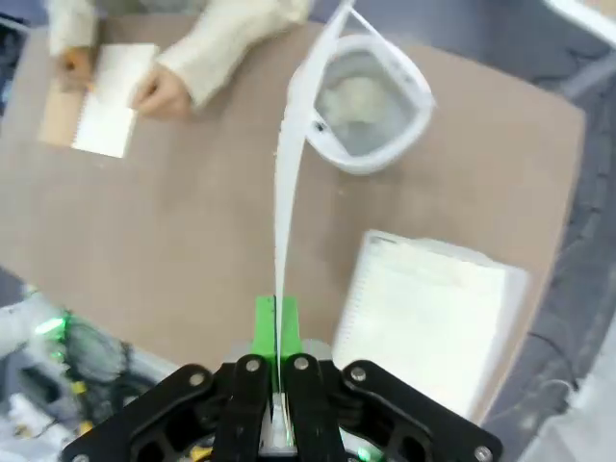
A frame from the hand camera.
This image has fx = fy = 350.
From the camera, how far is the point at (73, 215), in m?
0.56
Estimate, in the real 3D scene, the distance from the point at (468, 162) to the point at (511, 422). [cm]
148
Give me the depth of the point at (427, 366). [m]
0.44
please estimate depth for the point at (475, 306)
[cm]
42
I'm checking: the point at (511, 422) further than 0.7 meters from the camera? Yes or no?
Yes.
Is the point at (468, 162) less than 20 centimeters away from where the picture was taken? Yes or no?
No.
